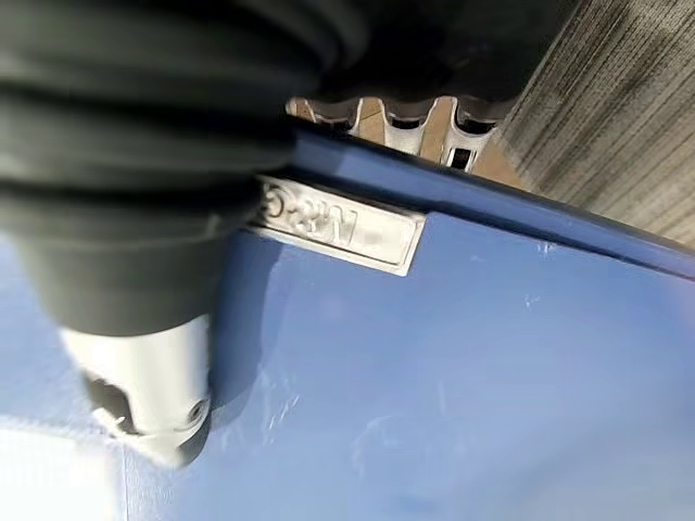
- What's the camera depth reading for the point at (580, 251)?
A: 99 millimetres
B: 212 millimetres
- A: 99 millimetres
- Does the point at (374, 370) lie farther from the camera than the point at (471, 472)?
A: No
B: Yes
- A: No
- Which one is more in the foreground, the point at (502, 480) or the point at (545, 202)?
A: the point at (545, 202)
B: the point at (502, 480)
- A: the point at (545, 202)
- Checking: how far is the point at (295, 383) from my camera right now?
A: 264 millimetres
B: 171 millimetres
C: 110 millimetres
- C: 110 millimetres
